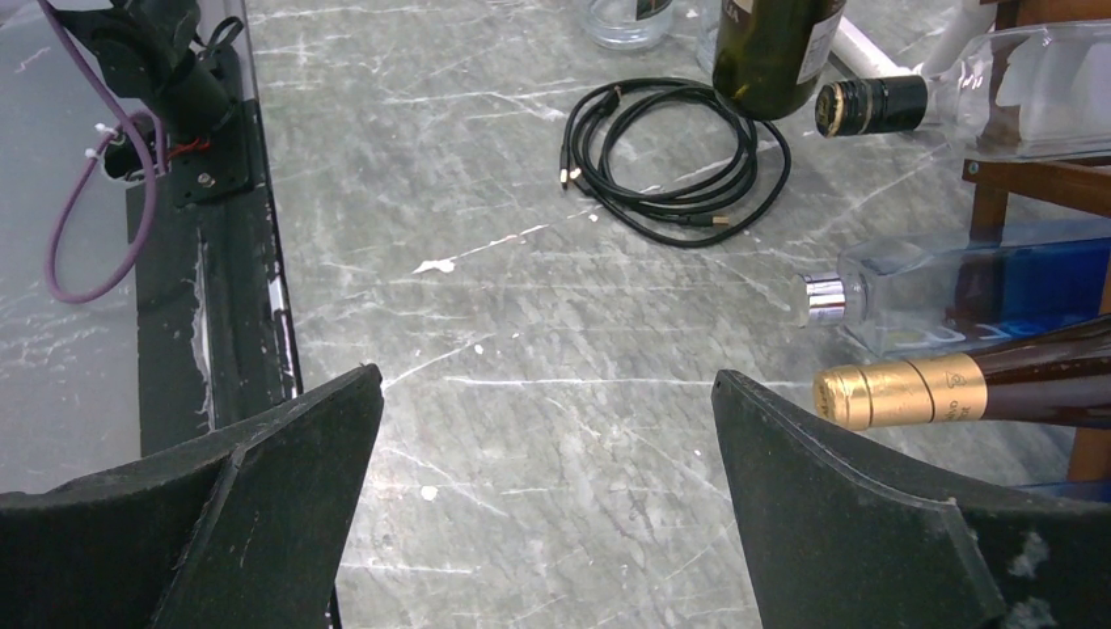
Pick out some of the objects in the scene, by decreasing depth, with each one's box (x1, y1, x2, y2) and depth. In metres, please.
coiled black cable: [561, 79, 791, 249], 0.459 m
dark green bottle: [713, 0, 845, 121], 0.365 m
clear glass bottle: [793, 219, 1111, 356], 0.313 m
clear glass bottle: [815, 21, 1111, 161], 0.278 m
brown wine bottle: [814, 314, 1111, 430], 0.234 m

